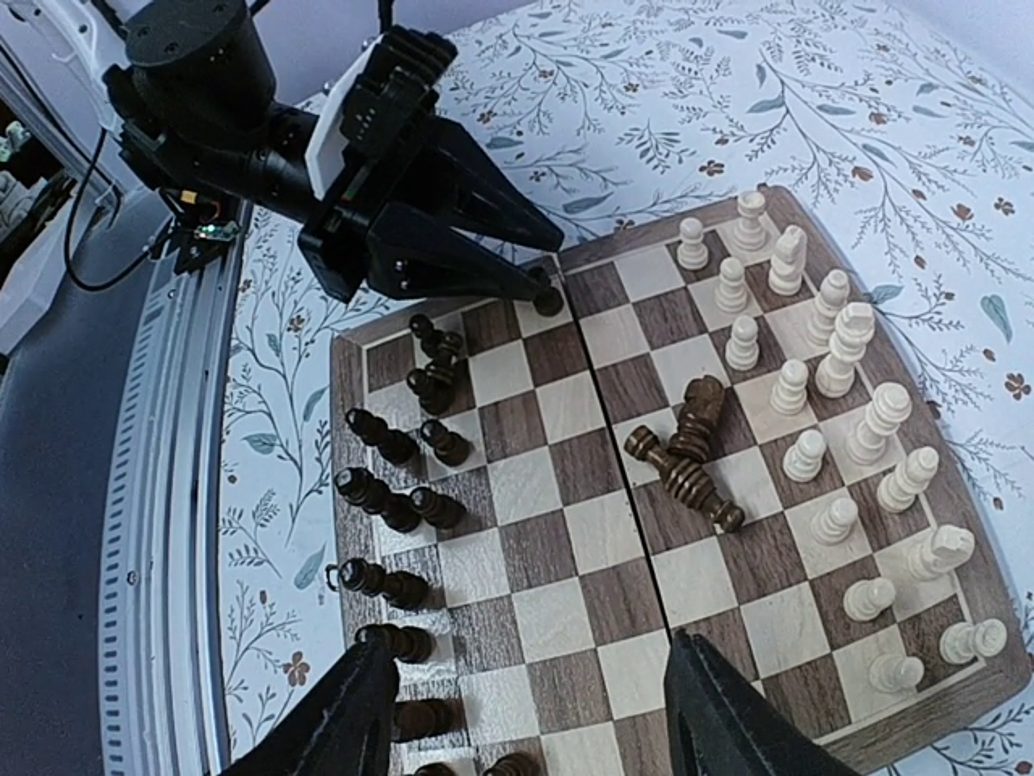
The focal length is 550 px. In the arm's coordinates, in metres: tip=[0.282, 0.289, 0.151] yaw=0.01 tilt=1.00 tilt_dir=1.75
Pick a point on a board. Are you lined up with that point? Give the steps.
Board: at (572, 566)
Spot straight below the gripper: (608, 669)
Offset right in the image ~ -0.013 m
Offset up in the image ~ 0.044 m
Image right, in the arm's axes = (cos(yaw), sin(yaw)) = (cos(0.01), sin(0.01)) = (1.000, 0.010)
Image up, in the arm's axes = (-sin(yaw), cos(yaw)) = (-0.010, 1.000)
Move = offset right * image right + offset up * image up = -0.013 * (1.000, 0.010) + 0.044 * (-0.010, 1.000) = (-0.013, 0.044) m
New position = tip + move = (0.282, 0.289) + (-0.013, 0.044) = (0.269, 0.333) m
Distance to move = sqrt((-0.013)**2 + 0.044**2) = 0.046 m
Lined up (within 0.02 m)? 0.046 >= 0.02, so no
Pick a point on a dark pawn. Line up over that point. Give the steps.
Dark pawn: at (404, 589)
Spot straight below the gripper: (608, 669)
Offset right in the image ~ -0.083 m
Offset up in the image ~ 0.036 m
Image right, in the arm's axes = (cos(yaw), sin(yaw)) = (cos(0.01), sin(0.01)) = (1.000, 0.010)
Image up, in the arm's axes = (-sin(yaw), cos(yaw)) = (-0.010, 1.000)
Move = offset right * image right + offset up * image up = -0.083 * (1.000, 0.010) + 0.036 * (-0.010, 1.000) = (-0.083, 0.035) m
New position = tip + move = (0.282, 0.289) + (-0.083, 0.035) = (0.199, 0.324) m
Distance to move = sqrt((-0.083)**2 + 0.035**2) = 0.090 m
Already lined up (within 0.02 m)? 0.090 >= 0.02, so no
